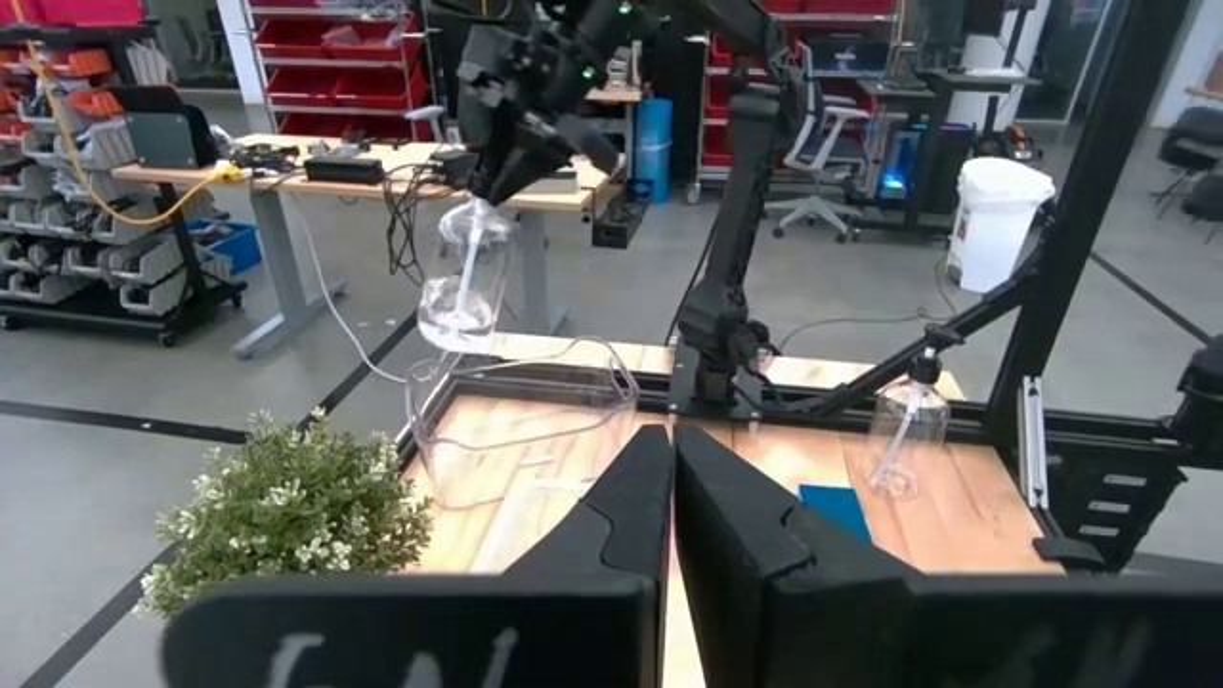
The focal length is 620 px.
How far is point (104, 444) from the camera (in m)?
2.108
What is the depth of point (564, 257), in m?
3.595
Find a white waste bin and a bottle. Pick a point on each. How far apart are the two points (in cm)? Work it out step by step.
White waste bin: at (1004, 188), depth ~ 296.9 cm
Bottle: at (472, 247), depth ~ 54.7 cm
Gap across the image ~ 212.1 cm
Depth gap = 296.9 - 54.7 = 242.2 cm
Total distance = sqrt(gap across the image**2 + depth gap**2) = sqrt(212.1**2 + 242.2**2) = 321.9 cm
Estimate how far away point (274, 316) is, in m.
2.955
